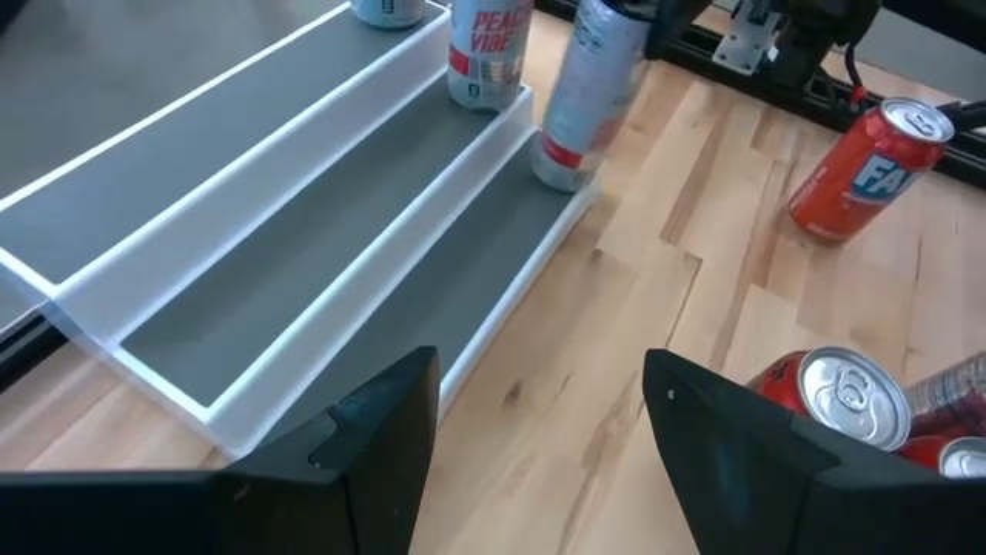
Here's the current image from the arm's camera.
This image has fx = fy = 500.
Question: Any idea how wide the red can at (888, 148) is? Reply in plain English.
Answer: Width-wise, the red can at (888, 148) comes in at 2.6 in.

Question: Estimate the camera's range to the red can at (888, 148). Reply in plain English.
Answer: The camera is separated from the red can at (888, 148) by 15.0 in.

